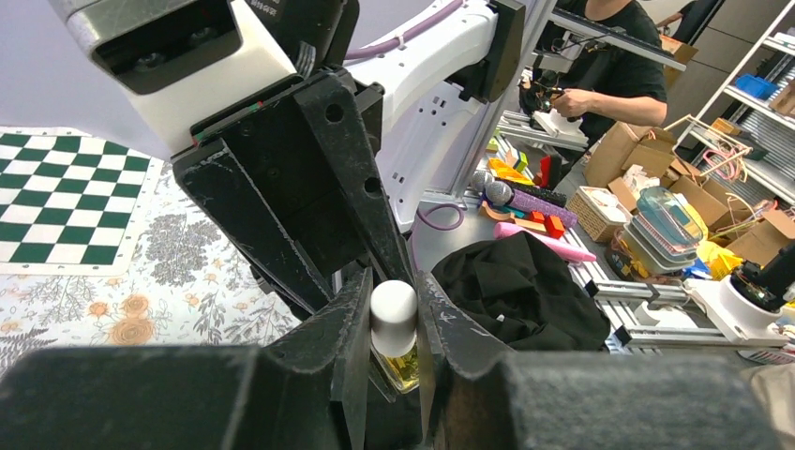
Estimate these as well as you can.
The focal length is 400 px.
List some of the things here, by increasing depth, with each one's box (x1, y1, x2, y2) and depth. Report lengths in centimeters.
green checkerboard: [0, 128, 162, 276], 60.4 cm
black cloth: [432, 232, 610, 351], 62.2 cm
red toy block: [545, 216, 565, 239], 91.4 cm
black cloth: [537, 0, 667, 146], 136.2 cm
clear plastic container: [638, 187, 703, 248], 232.9 cm
clear plastic container: [622, 224, 696, 275], 233.2 cm
cardboard box: [727, 210, 795, 265], 256.4 cm
wicker basket: [566, 187, 631, 243], 263.2 cm
cardboard box: [608, 177, 637, 213], 282.1 cm
cardboard box: [584, 123, 676, 188], 288.5 cm
metal shelf: [724, 85, 795, 130], 332.0 cm
blue plastic bin: [735, 74, 777, 100], 332.4 cm

